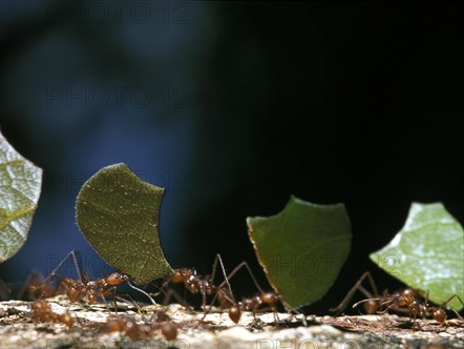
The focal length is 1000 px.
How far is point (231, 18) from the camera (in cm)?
15.2
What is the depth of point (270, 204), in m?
0.144
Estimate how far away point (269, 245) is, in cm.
8.9
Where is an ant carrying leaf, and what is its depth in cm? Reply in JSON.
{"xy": [397, 302], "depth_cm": 10.4}
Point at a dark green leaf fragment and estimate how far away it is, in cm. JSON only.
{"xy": [123, 222], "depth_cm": 9.4}
